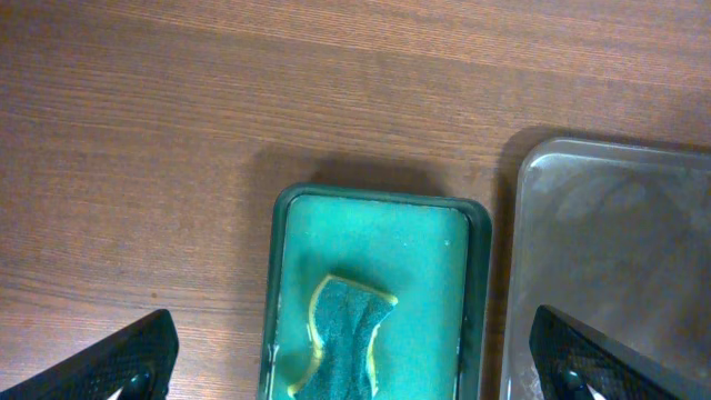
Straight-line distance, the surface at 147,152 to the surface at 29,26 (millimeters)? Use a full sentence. The distance from the surface at 147,152 to the surface at 29,26 is 163 mm.
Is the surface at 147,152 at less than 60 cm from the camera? Yes
